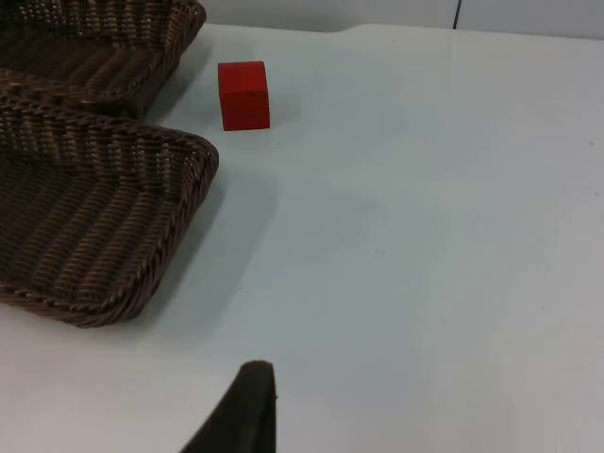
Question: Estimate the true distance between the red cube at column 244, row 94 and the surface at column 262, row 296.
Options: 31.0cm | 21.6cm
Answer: 21.6cm

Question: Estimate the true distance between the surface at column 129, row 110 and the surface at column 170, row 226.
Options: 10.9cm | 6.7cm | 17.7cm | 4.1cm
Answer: 17.7cm

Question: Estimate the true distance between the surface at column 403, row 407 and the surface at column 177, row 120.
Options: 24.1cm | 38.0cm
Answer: 38.0cm

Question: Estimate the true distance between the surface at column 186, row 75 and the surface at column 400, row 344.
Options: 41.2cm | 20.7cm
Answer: 41.2cm

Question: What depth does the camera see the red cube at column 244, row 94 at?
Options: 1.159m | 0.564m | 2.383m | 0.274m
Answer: 0.564m

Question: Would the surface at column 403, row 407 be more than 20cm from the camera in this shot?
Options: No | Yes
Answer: Yes

